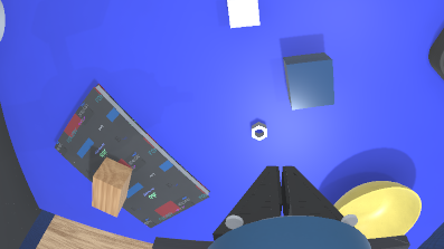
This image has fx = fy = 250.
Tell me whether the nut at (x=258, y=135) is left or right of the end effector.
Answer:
That's left.
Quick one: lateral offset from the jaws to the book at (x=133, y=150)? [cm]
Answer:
Approximately 18.9 centimeters to the left.
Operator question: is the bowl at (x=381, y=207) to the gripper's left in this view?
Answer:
No.
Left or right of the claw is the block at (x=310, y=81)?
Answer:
Right, that's it.
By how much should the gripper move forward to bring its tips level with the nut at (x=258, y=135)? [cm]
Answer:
18.4 centimeters forward.
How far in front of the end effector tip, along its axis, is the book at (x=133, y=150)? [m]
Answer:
0.175 meters ahead.
